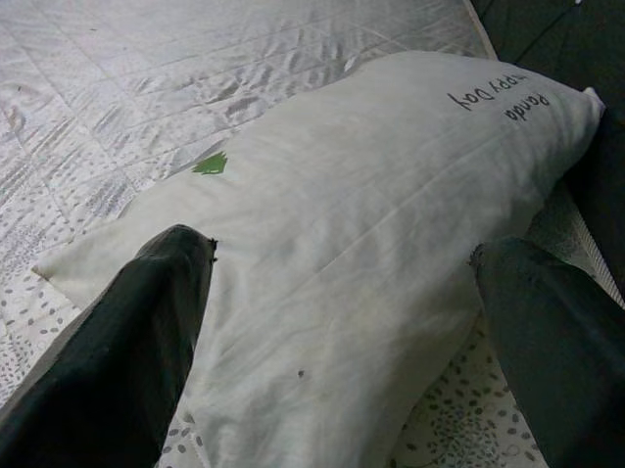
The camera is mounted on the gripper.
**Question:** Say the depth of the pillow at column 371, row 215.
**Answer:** 324 mm from the camera.

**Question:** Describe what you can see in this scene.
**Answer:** A white pillow with some printed writing and a small green mark lies on a pale, patterned sheet or covering. Two dark gripper fingers reach in from the lower left and lower right. A dark surface is visible in the upper right corner.

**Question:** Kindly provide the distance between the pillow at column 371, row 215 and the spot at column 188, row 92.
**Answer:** Close to 568 mm.

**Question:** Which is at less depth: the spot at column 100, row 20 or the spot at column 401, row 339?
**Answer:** Looks like the spot at column 401, row 339.

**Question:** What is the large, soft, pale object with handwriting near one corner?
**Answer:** It is a pillow.

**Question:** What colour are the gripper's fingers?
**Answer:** Very dark, close to black

